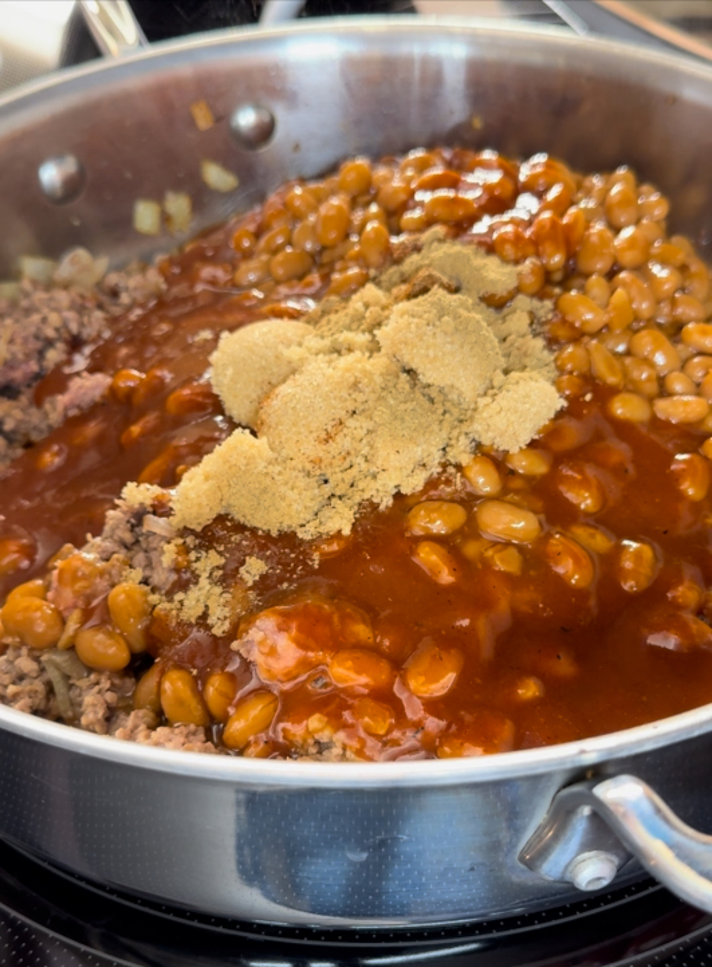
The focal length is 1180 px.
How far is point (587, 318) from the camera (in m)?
0.284
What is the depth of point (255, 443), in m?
0.259
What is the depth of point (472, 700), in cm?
23.0
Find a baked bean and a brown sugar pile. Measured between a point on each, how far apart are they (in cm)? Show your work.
Baked bean: pixel (130, 613), depth ≈ 24.5 cm
Brown sugar pile: pixel (372, 396), depth ≈ 26.1 cm
Gap across the image ≈ 6.8 cm
Depth gap = 26.1 − 24.5 = 1.6 cm
Straight-line distance = √(gap across the image² + depth gap²) = √(6.8² + 1.6²) = 7.0 cm
